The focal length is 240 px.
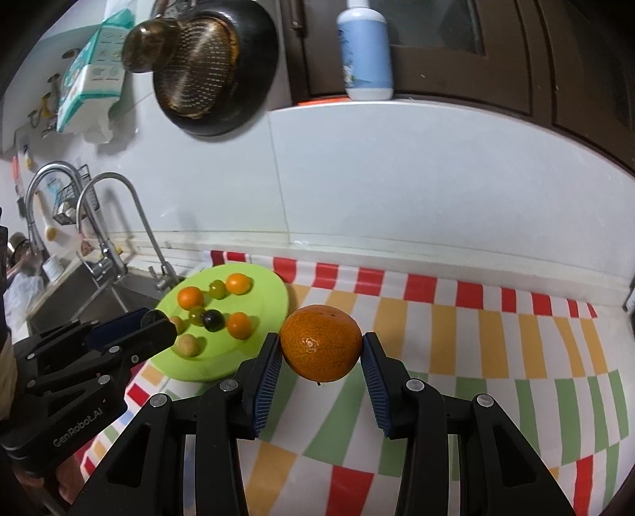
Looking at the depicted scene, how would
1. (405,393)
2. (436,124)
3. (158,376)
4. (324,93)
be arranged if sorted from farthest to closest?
(324,93) → (158,376) → (436,124) → (405,393)

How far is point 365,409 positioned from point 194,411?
0.613 feet

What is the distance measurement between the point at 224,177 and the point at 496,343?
0.455 metres

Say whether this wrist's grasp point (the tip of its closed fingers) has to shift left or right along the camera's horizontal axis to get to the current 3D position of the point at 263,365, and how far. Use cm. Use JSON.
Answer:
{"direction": "left", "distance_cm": 2.4}

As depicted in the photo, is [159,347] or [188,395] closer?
[159,347]

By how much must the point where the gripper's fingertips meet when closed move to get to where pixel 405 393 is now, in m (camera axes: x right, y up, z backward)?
(0.028, -0.005, 0.055)

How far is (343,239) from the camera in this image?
355 mm

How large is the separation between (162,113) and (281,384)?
46.4 centimetres

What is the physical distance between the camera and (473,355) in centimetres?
23.4

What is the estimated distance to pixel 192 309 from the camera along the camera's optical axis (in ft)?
0.996

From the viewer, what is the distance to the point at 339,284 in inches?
14.11

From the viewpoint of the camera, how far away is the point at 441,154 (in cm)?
23.9

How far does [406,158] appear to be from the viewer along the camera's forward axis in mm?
257

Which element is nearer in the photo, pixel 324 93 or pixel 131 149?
pixel 324 93

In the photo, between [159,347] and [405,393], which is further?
[159,347]

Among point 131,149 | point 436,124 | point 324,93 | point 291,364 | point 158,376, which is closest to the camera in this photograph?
point 291,364

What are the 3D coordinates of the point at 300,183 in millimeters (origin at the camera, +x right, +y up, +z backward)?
(-28, 123, -320)

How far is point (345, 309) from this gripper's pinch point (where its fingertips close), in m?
0.193

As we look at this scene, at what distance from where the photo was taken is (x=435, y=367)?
0.764 ft

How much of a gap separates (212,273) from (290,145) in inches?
9.50

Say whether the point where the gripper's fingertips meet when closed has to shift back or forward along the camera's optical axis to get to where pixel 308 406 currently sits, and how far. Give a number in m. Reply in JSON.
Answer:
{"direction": "forward", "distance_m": 0.088}

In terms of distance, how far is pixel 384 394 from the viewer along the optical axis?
7.6 centimetres

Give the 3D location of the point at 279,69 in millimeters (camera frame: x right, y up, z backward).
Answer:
(-58, 280, -246)

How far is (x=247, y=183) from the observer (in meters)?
0.342

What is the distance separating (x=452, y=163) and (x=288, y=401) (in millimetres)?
322

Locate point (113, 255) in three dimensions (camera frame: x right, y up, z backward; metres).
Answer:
(-0.533, 0.046, -0.460)

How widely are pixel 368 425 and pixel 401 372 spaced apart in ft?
0.492
